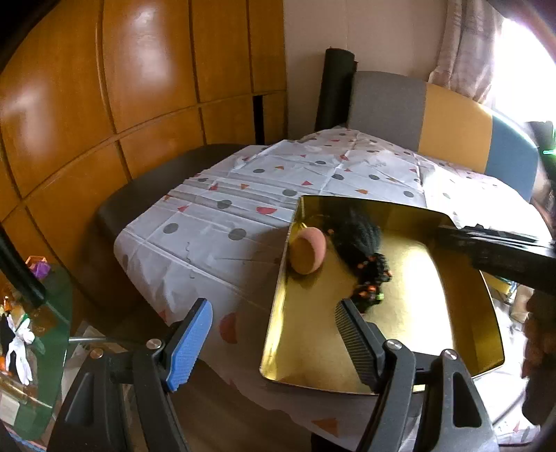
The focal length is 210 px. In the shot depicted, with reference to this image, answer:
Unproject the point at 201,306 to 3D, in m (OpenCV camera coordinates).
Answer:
(-0.037, 0.032, 0.101)

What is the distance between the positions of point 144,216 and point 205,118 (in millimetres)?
620

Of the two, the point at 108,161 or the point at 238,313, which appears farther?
the point at 108,161

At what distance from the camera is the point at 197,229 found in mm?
363

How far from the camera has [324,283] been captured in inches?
10.53

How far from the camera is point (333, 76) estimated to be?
2.822 ft

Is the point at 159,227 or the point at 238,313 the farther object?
the point at 159,227

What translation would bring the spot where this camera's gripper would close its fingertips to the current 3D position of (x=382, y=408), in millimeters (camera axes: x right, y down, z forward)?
(32, 14, -88)

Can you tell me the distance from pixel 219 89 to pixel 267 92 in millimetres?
398

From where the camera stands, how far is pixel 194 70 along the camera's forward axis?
0.616m

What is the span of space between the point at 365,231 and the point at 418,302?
126mm

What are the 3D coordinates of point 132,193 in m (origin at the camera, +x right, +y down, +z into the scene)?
(-0.412, -0.144, 0.514)

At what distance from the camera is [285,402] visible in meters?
0.174

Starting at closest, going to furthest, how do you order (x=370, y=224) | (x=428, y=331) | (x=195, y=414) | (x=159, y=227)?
1. (x=428, y=331)
2. (x=370, y=224)
3. (x=159, y=227)
4. (x=195, y=414)

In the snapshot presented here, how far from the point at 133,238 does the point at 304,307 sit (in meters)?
0.342

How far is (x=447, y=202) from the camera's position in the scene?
0.415 meters

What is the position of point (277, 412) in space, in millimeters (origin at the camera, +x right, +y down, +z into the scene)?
(5, 176, 172)

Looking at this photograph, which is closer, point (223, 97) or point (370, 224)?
point (370, 224)

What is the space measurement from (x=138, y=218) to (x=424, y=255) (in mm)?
569

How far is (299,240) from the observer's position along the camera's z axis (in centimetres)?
26.8

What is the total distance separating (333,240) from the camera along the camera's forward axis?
1.008 feet

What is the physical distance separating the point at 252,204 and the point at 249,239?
9.8 centimetres

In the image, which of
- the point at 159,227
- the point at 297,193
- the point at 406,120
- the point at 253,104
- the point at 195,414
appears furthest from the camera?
the point at 253,104

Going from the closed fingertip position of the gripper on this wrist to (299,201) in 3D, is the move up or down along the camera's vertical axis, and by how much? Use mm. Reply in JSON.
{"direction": "up", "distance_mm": 98}

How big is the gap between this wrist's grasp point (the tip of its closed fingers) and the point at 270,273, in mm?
155

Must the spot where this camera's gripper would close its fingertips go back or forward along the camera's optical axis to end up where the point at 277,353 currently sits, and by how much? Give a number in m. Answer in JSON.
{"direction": "forward", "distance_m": 0.073}

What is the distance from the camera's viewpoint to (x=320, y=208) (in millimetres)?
343
